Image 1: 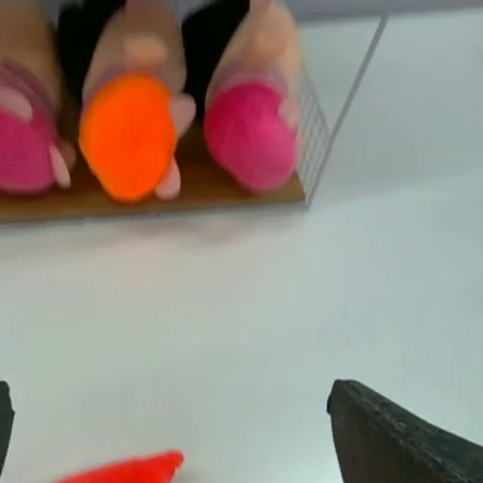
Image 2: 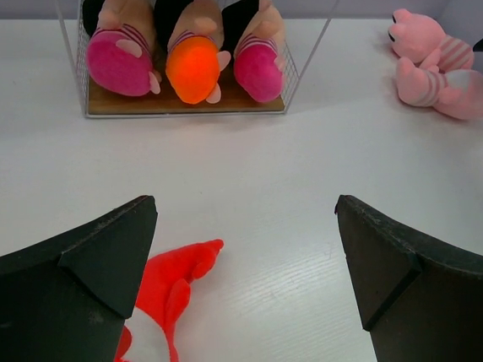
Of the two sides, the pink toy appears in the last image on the right.
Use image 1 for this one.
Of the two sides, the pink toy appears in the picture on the left.
